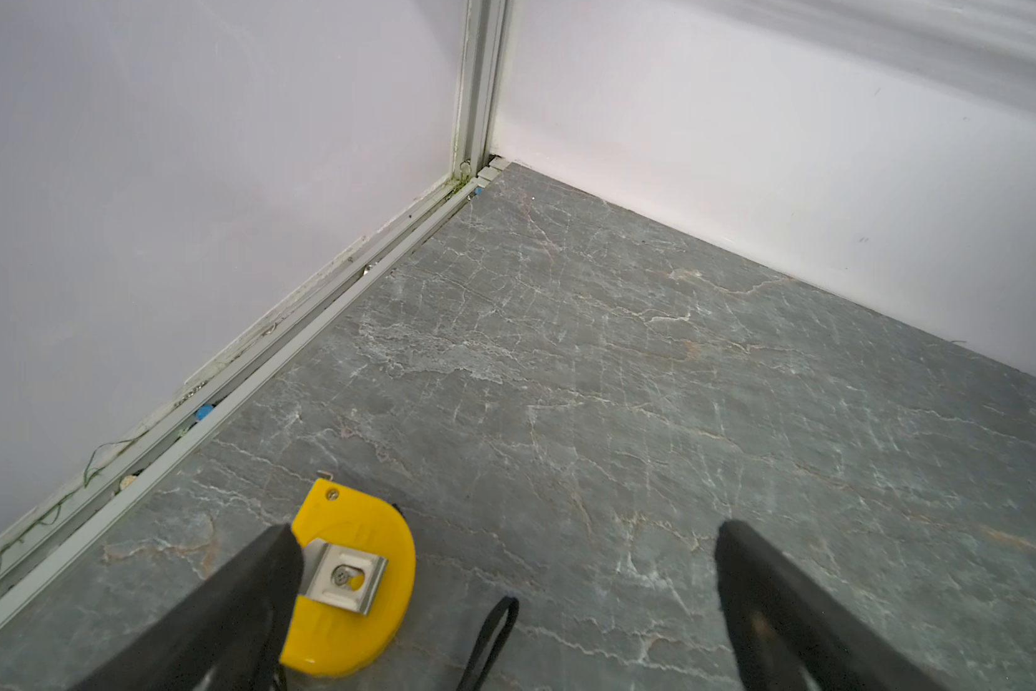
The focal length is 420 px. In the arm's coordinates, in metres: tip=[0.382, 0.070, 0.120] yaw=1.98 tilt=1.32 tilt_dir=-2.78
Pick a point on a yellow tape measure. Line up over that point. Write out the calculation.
Yellow tape measure: pixel (360, 565)
Going straight down, the gripper lands at: (447, 663)
Error right in the image ≈ -0.038 m
Error up in the image ≈ 0.023 m
Image right, in the arm's axes = (cos(yaw), sin(yaw)) = (cos(1.98), sin(1.98)) = (-0.398, 0.917)
Image up, in the arm's axes = (-sin(yaw), cos(yaw)) = (-0.917, -0.398)
Move = error right × image right + error up × image up = -0.038 × (-0.398, 0.917) + 0.023 × (-0.917, -0.398) = (-0.006, -0.044) m
New position = tip + move = (0.382, 0.070) + (-0.006, -0.044) = (0.376, 0.026) m
Distance to move = √((-0.006)² + (-0.044)²) = 0.044 m
Lined up already (within 0.02 m)? 0.044 ≥ 0.02, so no
